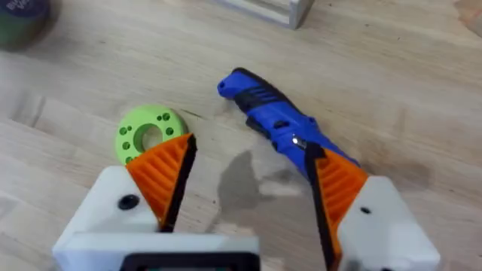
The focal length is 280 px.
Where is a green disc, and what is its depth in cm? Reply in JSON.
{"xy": [149, 117], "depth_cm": 34.1}
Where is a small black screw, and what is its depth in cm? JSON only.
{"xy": [129, 200], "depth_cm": 14.9}
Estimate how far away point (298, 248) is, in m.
0.310
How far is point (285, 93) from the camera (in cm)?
34.6
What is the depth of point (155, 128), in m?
0.356
